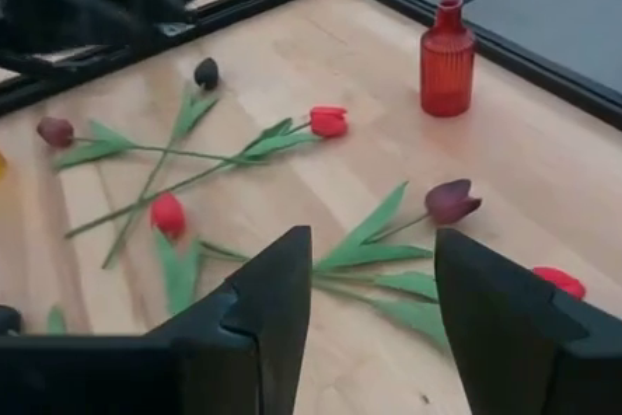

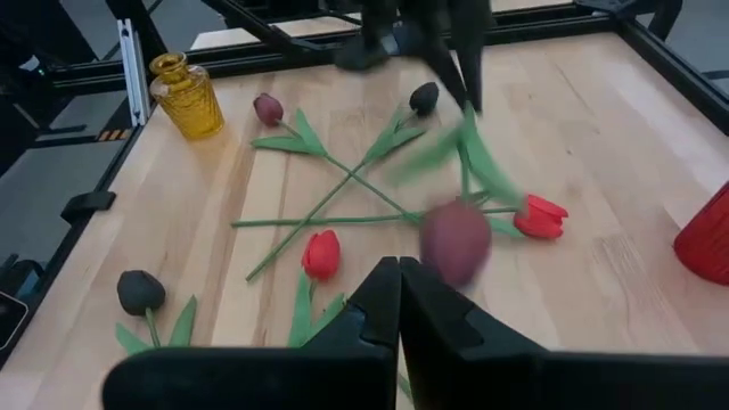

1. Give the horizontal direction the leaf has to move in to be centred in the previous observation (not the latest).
Left
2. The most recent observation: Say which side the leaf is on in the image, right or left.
Left
